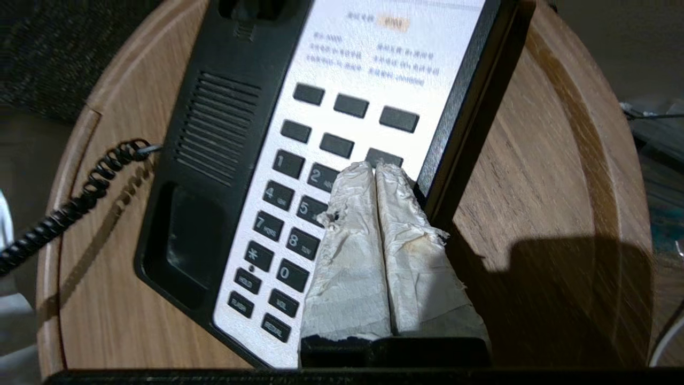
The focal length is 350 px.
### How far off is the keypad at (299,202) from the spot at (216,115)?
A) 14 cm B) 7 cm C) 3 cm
B

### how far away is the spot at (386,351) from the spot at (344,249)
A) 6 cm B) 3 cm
B

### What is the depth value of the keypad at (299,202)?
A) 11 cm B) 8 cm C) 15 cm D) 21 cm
C

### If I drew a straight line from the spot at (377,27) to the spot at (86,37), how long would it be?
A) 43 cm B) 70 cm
A

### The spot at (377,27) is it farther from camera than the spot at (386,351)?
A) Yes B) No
A

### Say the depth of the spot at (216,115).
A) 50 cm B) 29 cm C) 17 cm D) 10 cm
C

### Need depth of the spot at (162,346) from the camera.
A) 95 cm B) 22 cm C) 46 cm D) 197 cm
B

